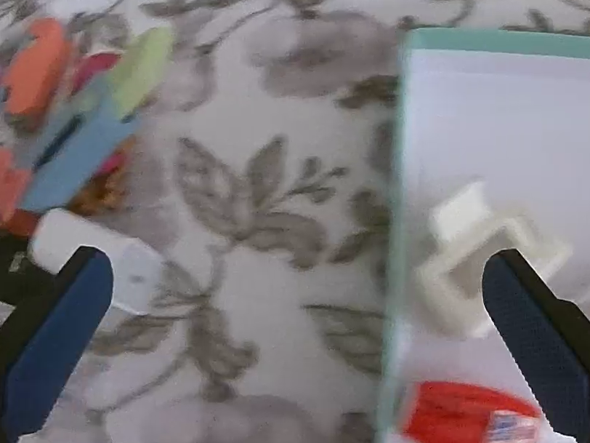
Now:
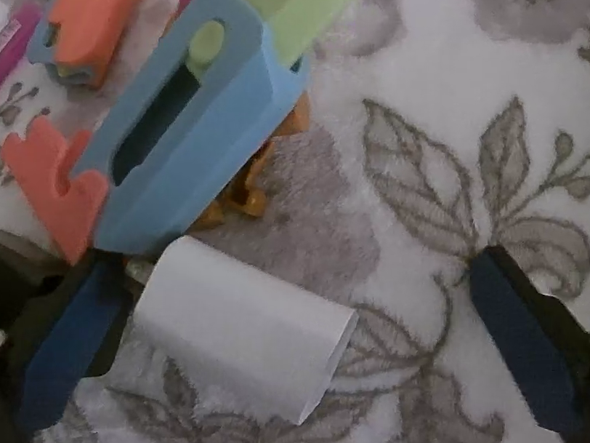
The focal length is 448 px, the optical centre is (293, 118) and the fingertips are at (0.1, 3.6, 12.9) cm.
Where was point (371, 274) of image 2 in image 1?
[174, 243]
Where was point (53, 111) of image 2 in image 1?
[6, 144]
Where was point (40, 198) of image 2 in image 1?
out of view
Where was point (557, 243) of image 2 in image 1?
[296, 230]
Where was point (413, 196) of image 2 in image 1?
[203, 197]
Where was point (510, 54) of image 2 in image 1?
[283, 106]
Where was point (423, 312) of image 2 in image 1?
[201, 268]
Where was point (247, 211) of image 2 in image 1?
[107, 204]
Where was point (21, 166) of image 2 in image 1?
out of view
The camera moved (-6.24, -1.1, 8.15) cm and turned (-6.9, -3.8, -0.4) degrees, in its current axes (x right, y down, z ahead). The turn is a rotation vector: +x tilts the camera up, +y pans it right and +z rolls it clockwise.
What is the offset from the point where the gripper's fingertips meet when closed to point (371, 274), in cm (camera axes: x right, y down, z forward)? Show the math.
In image 1: (174, 243)
Lens distortion: too large to triangulate
Depth ≈ 11.7 cm
Right of the camera ≈ 2.1 cm
Down from the camera ≈ 4.3 cm
Offset = (right, down, depth) - fingertips = (2.1, 4.3, 11.7) - (0.1, 3.6, 12.9) = (2.0, 0.7, -1.2) cm
Between the fingers? maybe
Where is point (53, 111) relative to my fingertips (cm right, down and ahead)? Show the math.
In image 1: (6, 144)
Lens distortion: too large to triangulate
Depth ≈ 16.1 cm
Right of the camera ≈ -9.6 cm
Down from the camera ≈ -0.3 cm
Offset = (right, down, depth) - fingertips = (-9.6, -0.3, 16.1) - (0.1, 3.6, 12.9) = (-9.7, -3.9, 3.2) cm
Between the fingers? no
